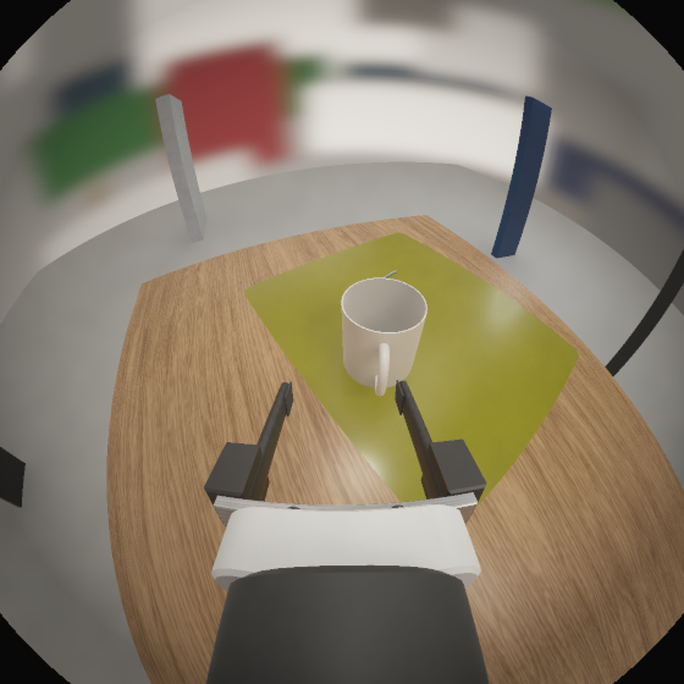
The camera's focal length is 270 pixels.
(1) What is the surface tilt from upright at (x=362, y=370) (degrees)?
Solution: 0 degrees
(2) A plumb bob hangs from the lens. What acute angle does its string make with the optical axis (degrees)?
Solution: 42 degrees
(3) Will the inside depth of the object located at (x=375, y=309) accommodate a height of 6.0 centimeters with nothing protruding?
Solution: Yep
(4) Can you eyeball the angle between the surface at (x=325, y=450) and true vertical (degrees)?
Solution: 90 degrees
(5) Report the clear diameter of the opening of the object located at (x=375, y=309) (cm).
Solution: 8.7 centimeters
